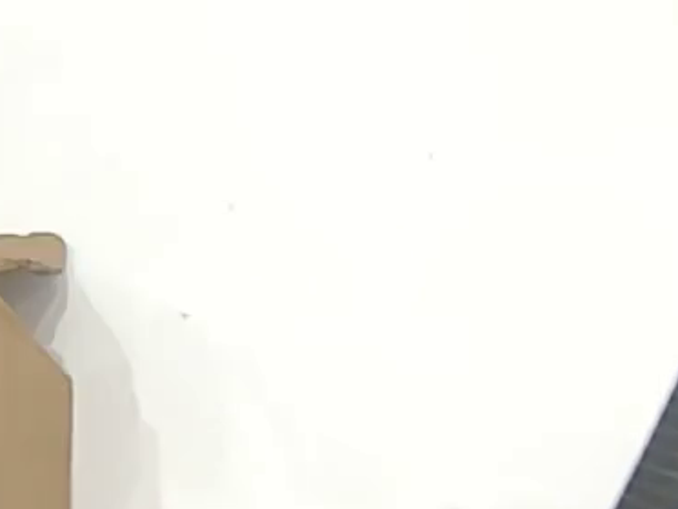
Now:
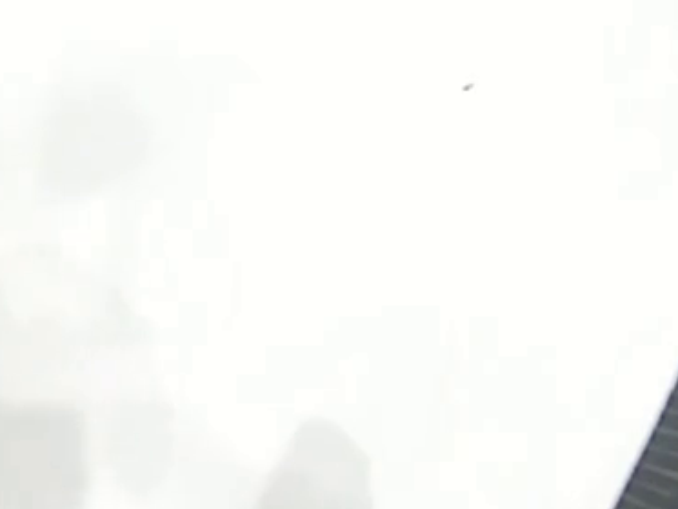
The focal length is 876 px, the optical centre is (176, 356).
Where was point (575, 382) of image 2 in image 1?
out of view
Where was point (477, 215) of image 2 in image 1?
out of view
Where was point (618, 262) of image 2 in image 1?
out of view
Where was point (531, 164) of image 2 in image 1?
out of view
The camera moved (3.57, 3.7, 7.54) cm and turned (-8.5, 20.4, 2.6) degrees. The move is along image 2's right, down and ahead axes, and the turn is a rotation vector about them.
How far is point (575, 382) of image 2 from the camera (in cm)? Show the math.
Match in image 1: out of view, so can't triangulate
Estimated depth ≈ 24.0 cm
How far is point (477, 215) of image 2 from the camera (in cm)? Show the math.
Match in image 1: out of view, so can't triangulate
Estimated depth ≈ 24.7 cm
